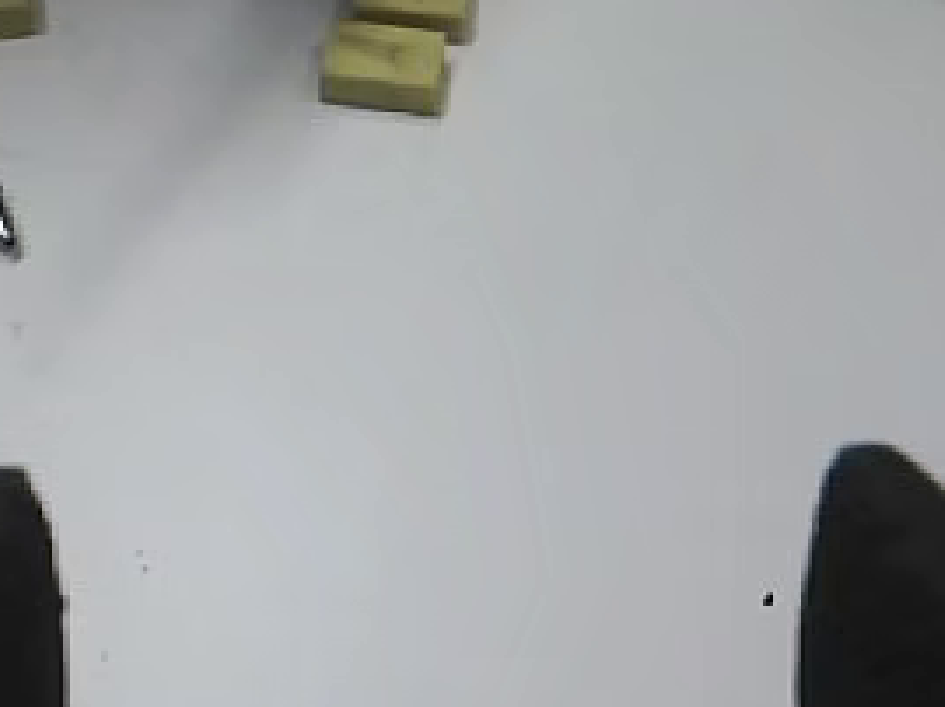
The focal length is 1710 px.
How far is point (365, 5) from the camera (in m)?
0.46
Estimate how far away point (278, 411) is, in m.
0.39
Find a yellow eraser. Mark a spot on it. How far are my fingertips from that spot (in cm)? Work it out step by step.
Where the fingertips would meet: pixel (442, 592), depth ~ 12.1 cm
Yellow eraser: pixel (376, 68), depth ~ 44.1 cm
Forward = object depth - fingertip depth = 44.1 - 12.1 = 32.0 cm
Right of the fingertips ~ -2.0 cm
Down from the fingertips ~ -6.8 cm
Straight-line distance = sqrt(forward**2 + right**2 + down**2) = sqrt(32.0**2 + (-2.0)**2 + (-6.8)**2) = 32.8 cm
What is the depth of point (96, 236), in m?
0.42
